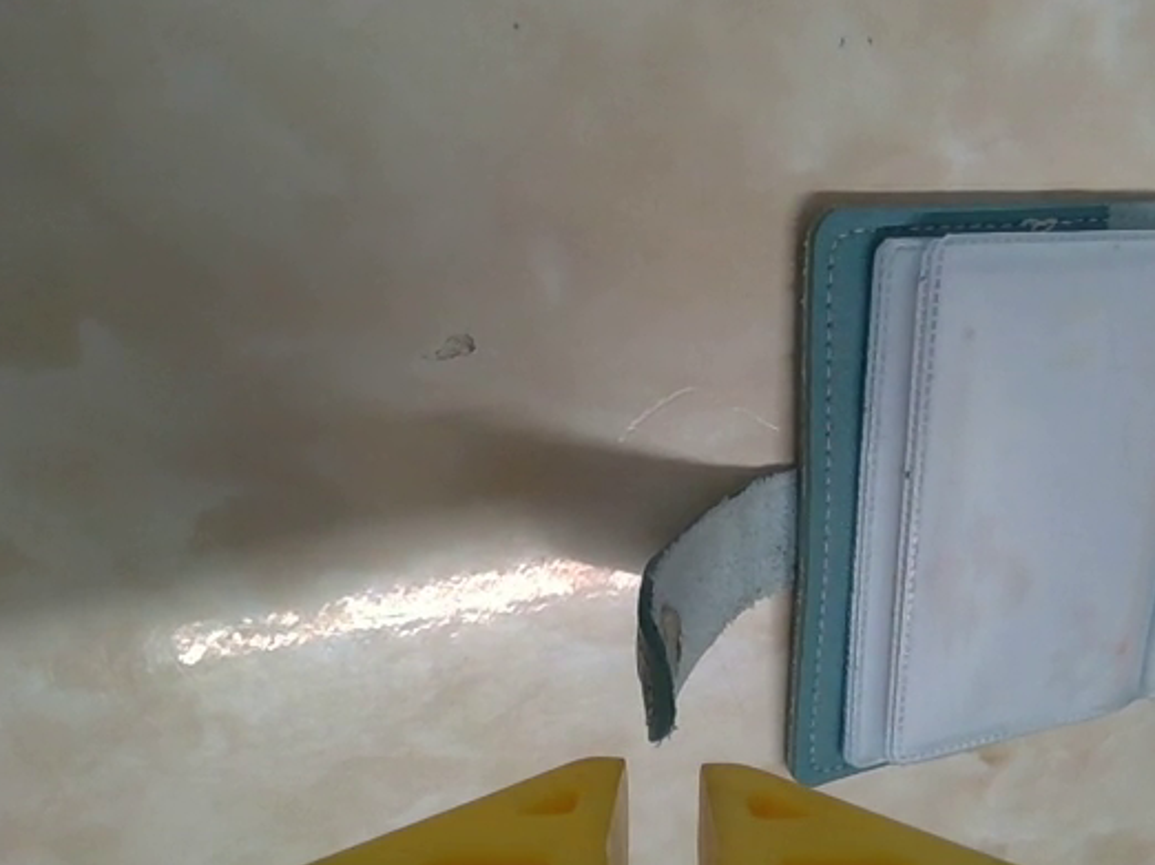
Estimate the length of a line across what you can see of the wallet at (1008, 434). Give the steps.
Physical size ≈ 10.0 cm
Edge pixels: (1004, 210), (1015, 736)
Size in the image = √((1015 - 1004)² + (736 - 210)²) = 526 px
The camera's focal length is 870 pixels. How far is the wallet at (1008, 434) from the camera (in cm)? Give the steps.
Depth = focal length × physical size / size in the image = 870 × 10.0 / 526 = 16.5 cm
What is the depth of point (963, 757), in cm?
18.1
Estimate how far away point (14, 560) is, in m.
0.112
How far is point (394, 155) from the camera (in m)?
0.113
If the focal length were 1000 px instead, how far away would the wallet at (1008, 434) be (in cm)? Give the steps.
Depth = focal length × physical size / size in the image = 1000 × 10.0 / 526 = 19.0 cm
